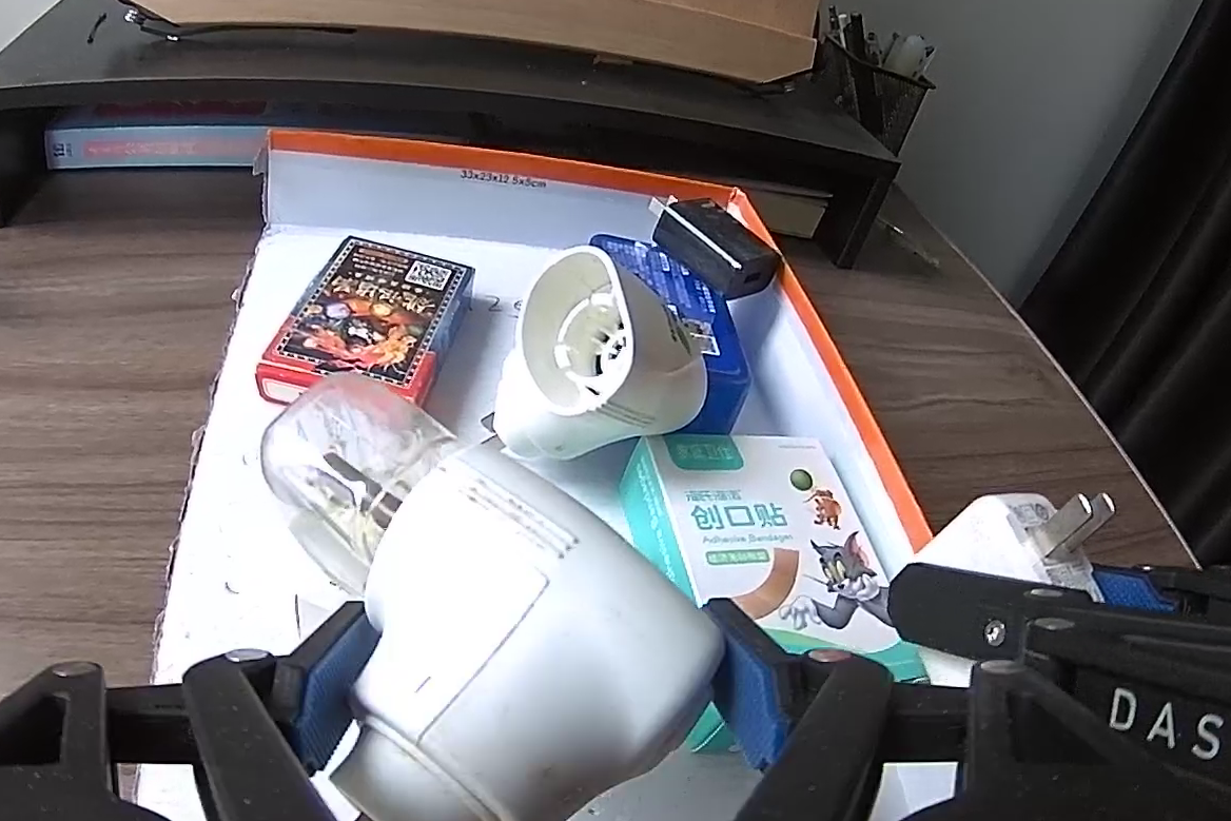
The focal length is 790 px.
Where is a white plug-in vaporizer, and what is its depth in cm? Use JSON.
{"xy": [540, 666], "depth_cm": 10.9}
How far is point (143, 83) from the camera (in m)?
0.288
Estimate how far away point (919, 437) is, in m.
0.340
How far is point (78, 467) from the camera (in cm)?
23.5
